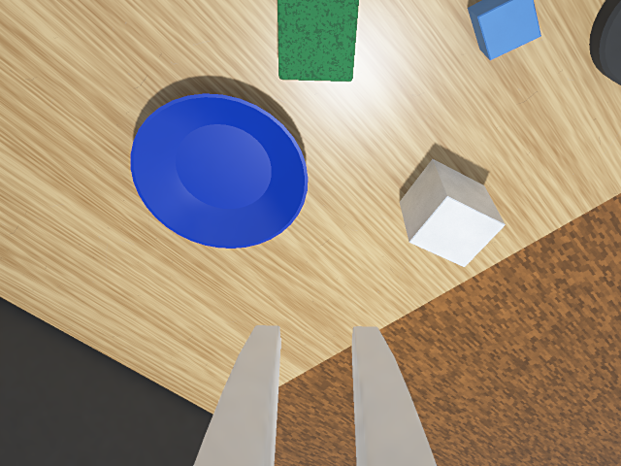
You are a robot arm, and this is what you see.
Query: What's the depth to the spot at pixel [20, 206] in centimetres? Roughly is fine.
Result: 49
Query: What's the depth to the box at [449, 214] in centimetres? Roughly is fine.
Result: 40
Query: What's the depth to the plate at [218, 171] in centimetres? Roughly is fine.
Result: 45
Query: What's the depth to the sponge at [316, 39] in centimetres? Roughly is fine.
Result: 35
Query: What's the depth to the block at [504, 25] in centimetres? Roughly is fine.
Result: 34
Query: What's the depth to the spot at pixel [31, 61] in centimetres? Roughly is fine.
Result: 40
Query: Order the spot at pixel [514, 176] and the spot at pixel [398, 278] by distance to the camera: which is closest?
Result: spot at pixel [514, 176]
